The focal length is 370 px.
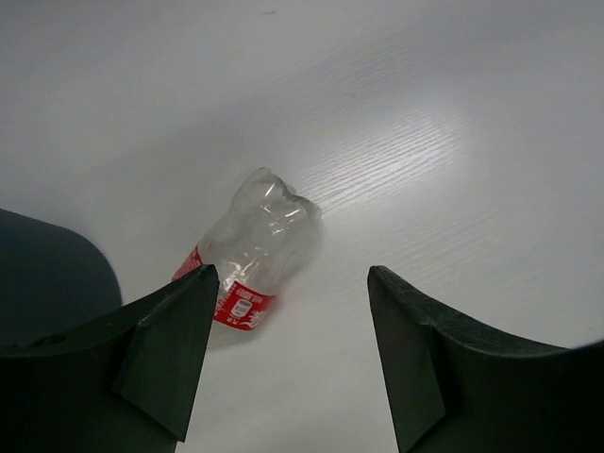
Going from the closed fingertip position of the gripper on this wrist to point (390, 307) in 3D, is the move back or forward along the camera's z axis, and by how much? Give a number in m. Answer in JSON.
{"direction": "back", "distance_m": 0.037}

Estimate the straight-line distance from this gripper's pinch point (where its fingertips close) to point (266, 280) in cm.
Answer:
9.8

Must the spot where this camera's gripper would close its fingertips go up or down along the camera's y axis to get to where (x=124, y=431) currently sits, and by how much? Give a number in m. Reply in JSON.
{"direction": "down", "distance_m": 0.026}

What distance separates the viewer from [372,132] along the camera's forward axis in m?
0.30

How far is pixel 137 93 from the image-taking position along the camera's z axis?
0.32 m

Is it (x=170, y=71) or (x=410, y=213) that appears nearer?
(x=410, y=213)

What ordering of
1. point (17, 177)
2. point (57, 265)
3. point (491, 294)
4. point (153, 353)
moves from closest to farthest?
point (153, 353) < point (57, 265) < point (491, 294) < point (17, 177)

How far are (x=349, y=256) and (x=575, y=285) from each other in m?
0.16

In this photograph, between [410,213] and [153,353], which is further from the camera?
[410,213]

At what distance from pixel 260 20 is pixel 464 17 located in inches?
6.87

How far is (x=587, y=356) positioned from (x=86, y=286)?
0.29 meters

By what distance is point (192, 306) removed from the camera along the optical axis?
120 mm

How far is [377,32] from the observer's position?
0.31m

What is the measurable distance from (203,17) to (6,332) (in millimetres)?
288

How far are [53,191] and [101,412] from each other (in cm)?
31.2

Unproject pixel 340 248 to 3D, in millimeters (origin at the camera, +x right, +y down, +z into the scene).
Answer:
(28, 13, 286)

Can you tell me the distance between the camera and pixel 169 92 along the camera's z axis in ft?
1.05

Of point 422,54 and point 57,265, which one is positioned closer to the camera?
point 57,265

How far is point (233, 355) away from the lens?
28.1 centimetres

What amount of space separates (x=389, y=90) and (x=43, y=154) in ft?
0.99

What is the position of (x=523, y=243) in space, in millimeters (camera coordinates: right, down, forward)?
(163, 8, 273)

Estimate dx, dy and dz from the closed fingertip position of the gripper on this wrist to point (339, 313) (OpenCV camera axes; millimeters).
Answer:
(32, 46, 130)

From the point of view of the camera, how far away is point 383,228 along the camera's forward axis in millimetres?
285

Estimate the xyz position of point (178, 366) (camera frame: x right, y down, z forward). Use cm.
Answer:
(-3.7, 4.0, 10.8)

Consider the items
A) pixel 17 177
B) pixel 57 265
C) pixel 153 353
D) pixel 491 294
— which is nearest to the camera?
pixel 153 353

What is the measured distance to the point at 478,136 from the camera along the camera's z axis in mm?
290

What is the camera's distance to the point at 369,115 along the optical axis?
0.30 meters
